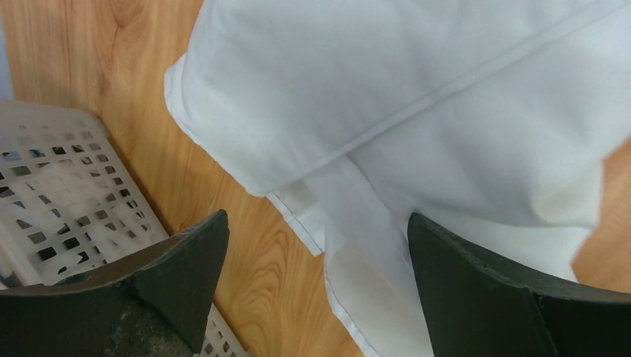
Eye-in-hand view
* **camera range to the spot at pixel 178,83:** 18.5 cm
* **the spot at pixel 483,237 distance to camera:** 13.0 cm
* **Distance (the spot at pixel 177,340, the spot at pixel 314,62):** 11.6 cm
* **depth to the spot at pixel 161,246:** 10.0 cm
